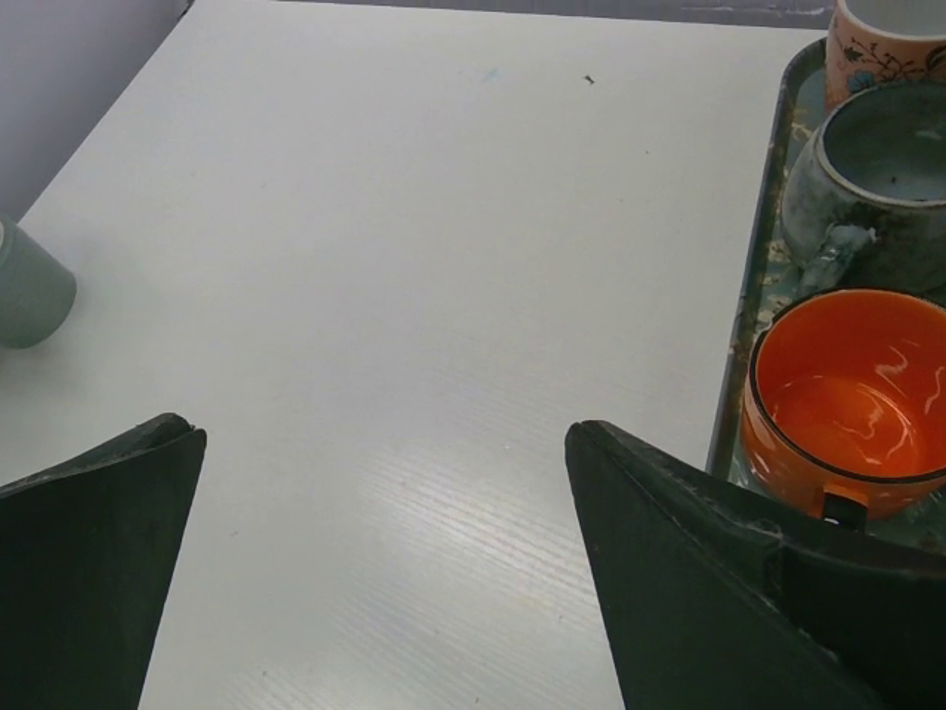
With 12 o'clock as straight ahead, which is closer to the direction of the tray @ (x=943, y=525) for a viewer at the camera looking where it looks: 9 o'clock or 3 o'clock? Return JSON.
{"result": "3 o'clock"}
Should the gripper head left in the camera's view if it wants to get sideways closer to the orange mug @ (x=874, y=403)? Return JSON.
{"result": "no"}
